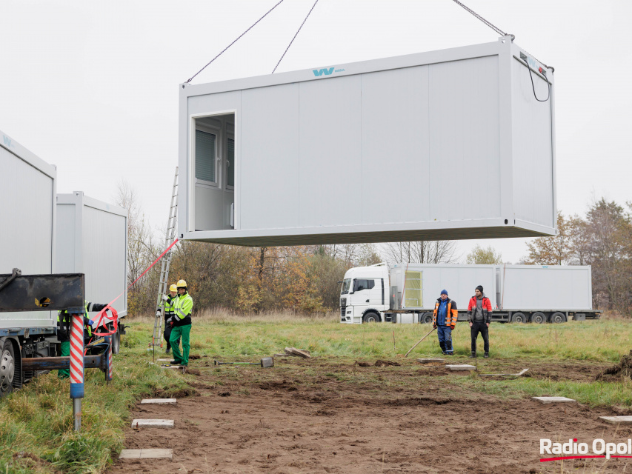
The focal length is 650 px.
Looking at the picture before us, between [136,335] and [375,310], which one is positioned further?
[375,310]

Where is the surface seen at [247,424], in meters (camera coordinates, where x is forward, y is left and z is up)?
(7.29, 0.78, -2.11)

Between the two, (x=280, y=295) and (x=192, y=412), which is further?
(x=280, y=295)

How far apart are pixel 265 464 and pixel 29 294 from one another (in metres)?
2.61

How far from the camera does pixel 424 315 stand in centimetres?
2874

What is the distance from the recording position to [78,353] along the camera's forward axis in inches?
237

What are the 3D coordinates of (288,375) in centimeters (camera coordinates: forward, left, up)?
(1176, 50, -253)

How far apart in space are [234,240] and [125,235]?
7850mm

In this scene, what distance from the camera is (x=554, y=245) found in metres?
45.7

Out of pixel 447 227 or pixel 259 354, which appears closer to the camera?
pixel 447 227

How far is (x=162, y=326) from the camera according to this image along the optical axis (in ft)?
54.3

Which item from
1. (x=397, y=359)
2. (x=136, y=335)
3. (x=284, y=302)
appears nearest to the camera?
(x=397, y=359)

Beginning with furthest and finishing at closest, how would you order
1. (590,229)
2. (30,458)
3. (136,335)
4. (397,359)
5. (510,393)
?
1. (590,229)
2. (136,335)
3. (397,359)
4. (510,393)
5. (30,458)

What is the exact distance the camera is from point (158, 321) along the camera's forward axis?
1938 cm

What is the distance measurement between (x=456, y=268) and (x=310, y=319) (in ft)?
24.8

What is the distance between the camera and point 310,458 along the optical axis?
568 centimetres

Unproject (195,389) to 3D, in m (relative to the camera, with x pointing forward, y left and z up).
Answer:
(9.78, 1.82, -2.31)

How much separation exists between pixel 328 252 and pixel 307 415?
36555 millimetres

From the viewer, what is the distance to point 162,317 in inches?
674

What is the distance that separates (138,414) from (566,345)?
1235 cm

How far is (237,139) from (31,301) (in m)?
3.99

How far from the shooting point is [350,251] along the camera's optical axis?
4635 centimetres

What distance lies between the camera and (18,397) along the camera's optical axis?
7142mm
